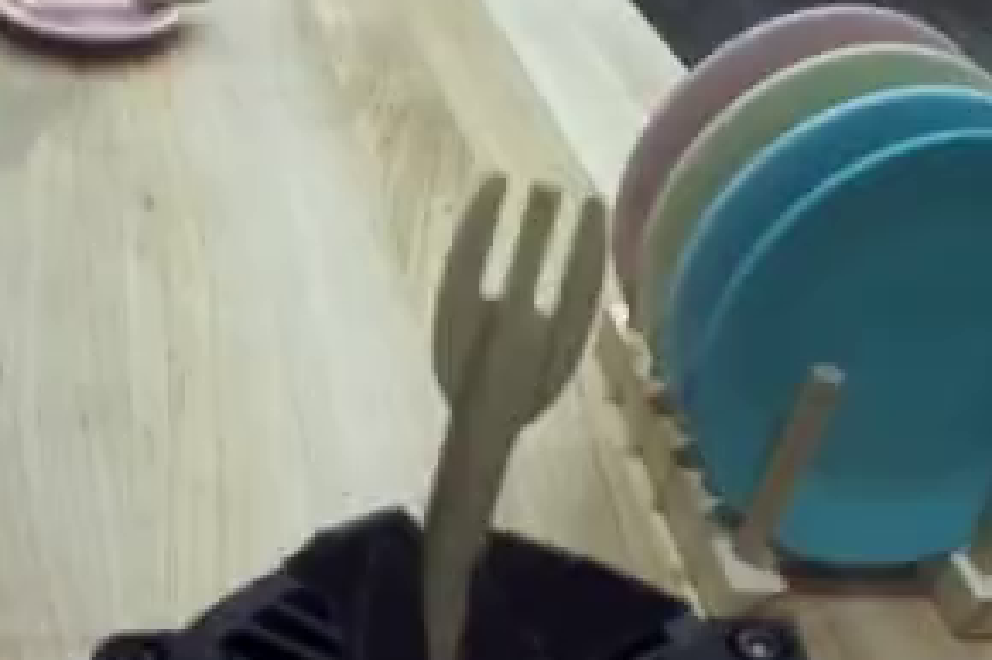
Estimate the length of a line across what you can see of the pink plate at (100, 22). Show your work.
True size ≈ 6.9 cm
Edges: (5, 20), (179, 20)
Apparent size = 179 - 5 = 174 px
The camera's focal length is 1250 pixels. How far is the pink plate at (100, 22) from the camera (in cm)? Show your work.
Distance = focal length * true size / apparent size = 1250 * 6.9 / 174 = 49.6 cm
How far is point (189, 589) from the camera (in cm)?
29.4
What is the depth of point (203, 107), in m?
0.489
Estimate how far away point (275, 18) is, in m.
0.568
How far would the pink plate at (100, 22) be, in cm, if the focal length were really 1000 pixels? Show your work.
Distance = focal length * true size / apparent size = 1000 * 6.9 / 174 = 39.7 cm
